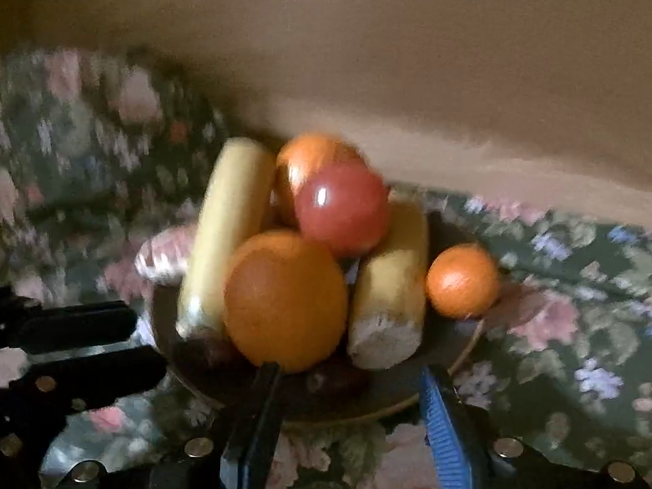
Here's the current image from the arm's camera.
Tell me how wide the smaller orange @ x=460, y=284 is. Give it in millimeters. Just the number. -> 36
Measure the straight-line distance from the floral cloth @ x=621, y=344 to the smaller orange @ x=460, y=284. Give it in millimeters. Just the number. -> 117
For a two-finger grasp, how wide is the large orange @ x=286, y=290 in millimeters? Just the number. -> 53
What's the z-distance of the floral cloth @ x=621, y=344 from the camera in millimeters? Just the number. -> 189
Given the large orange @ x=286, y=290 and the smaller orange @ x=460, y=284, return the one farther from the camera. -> smaller orange
